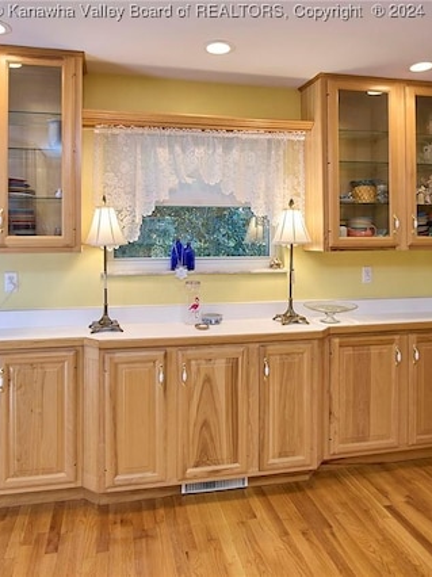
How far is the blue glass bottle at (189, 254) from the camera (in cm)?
307.2
